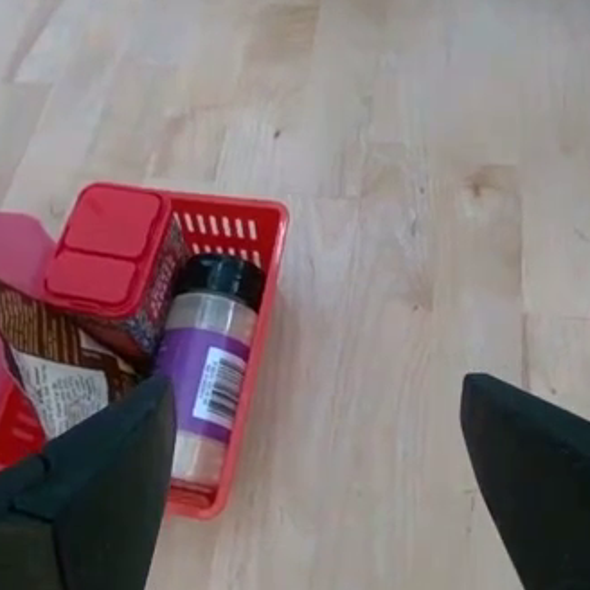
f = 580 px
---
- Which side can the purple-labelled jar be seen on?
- Left
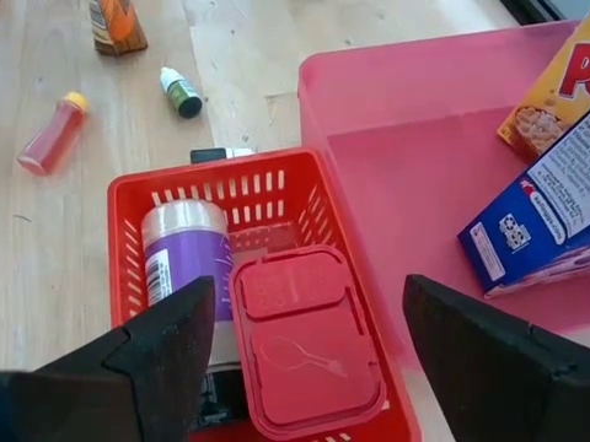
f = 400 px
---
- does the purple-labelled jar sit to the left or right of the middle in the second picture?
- Left
